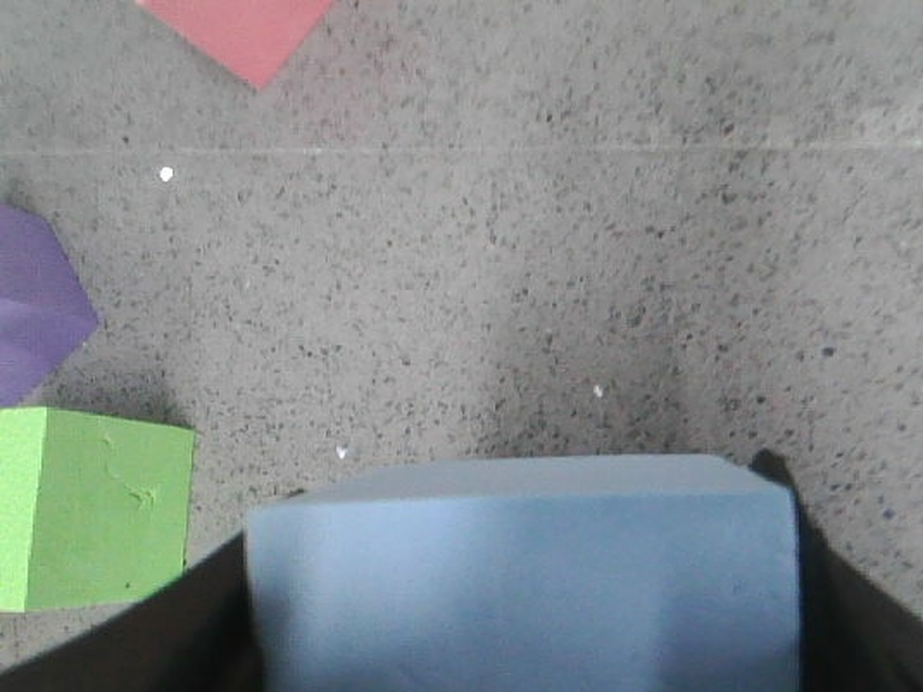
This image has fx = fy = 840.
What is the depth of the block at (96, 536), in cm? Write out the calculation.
Physical span: about 5.8 cm
Endpoints: (96, 416), (96, 603)
Apparent span = 603 - 416 = 187 px
Distance from the camera = focal length * physical span / apparent span = 840 * 5.8 / 187 = 26.1 cm
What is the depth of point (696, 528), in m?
0.088
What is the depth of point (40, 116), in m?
0.370
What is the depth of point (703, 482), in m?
0.096
